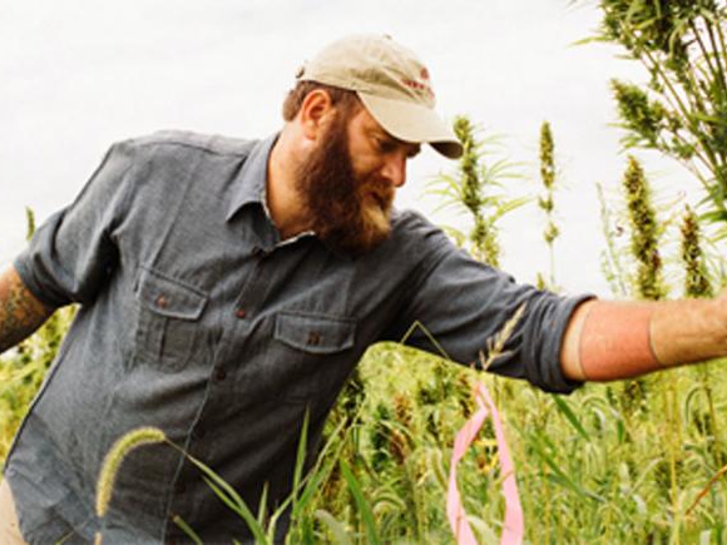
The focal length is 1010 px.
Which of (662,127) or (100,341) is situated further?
(100,341)

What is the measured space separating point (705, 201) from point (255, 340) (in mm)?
1378

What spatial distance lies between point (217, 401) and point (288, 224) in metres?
0.58

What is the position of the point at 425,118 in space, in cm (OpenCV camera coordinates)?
(18, -44, 291)

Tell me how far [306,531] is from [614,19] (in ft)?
4.26

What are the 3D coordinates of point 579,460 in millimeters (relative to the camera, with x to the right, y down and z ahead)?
(699, 608, 3281)

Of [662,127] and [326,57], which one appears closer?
[662,127]

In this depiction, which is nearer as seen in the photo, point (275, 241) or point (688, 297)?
point (688, 297)

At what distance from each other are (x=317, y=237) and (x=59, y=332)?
5.20 ft

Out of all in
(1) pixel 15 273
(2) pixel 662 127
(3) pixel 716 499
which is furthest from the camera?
(1) pixel 15 273

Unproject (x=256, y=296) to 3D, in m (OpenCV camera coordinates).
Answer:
(-0.32, 0.07, 2.99)

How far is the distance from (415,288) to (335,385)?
390mm

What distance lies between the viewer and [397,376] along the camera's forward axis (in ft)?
13.4

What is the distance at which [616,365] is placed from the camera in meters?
2.63

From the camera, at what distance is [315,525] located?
363 centimetres

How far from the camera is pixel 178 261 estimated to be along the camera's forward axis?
307 cm

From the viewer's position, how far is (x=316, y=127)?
302 centimetres

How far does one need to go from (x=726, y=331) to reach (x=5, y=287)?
233 cm

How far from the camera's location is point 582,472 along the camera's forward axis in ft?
10.5

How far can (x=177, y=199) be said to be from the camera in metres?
3.10

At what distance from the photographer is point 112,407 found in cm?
310

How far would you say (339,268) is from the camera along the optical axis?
3.03 metres

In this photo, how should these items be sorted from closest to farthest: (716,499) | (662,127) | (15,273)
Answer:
1. (662,127)
2. (716,499)
3. (15,273)
